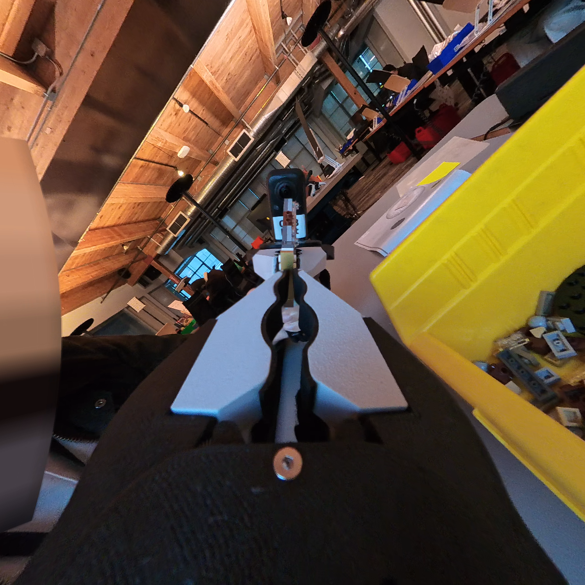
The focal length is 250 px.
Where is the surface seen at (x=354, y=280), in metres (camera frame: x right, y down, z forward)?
(0.111, -0.021, 0.438)

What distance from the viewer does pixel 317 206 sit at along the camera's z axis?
170.2cm

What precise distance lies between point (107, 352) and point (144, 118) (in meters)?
3.42

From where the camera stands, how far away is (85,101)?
2.43 m

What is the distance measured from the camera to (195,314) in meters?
2.57

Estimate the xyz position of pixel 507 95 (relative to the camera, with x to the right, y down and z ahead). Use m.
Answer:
(0.327, -0.300, 0.373)

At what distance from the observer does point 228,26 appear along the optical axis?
3.85 metres

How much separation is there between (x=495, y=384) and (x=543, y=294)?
0.09 m

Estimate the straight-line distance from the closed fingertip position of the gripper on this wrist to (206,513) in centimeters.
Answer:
12.2

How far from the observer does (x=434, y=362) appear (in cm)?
14.1

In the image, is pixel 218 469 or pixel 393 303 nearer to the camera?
pixel 218 469

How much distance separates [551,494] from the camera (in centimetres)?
11.0

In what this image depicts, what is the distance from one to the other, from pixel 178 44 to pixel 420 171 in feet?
10.61

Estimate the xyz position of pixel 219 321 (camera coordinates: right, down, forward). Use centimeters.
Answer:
(-2.8, 1.1, 9.5)

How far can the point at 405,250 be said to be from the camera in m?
0.15

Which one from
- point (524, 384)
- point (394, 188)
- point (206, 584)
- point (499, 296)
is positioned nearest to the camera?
point (206, 584)

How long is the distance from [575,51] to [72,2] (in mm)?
3579

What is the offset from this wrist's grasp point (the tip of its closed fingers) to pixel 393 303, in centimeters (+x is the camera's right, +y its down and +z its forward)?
(6.8, 2.0, 0.8)

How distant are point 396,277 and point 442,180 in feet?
1.19

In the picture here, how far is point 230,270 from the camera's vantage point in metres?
3.68

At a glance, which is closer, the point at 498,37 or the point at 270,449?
the point at 270,449

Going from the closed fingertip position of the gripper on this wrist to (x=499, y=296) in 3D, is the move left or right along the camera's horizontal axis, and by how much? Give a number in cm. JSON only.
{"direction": "right", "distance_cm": 13.6}

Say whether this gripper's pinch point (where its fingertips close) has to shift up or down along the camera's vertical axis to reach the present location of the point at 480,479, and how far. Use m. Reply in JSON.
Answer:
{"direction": "down", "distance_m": 0.052}

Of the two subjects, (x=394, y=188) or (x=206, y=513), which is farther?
(x=394, y=188)

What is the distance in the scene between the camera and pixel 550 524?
105mm

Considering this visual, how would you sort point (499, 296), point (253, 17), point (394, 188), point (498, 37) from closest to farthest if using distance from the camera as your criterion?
point (499, 296)
point (394, 188)
point (498, 37)
point (253, 17)
